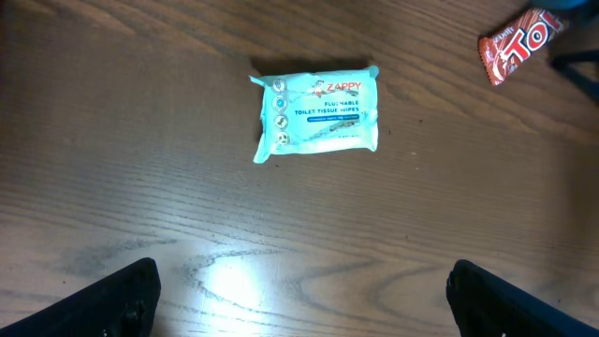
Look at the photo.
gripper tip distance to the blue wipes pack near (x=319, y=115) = 20 cm
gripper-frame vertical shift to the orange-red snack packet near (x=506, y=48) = 5 cm up
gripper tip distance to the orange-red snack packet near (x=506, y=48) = 37 cm
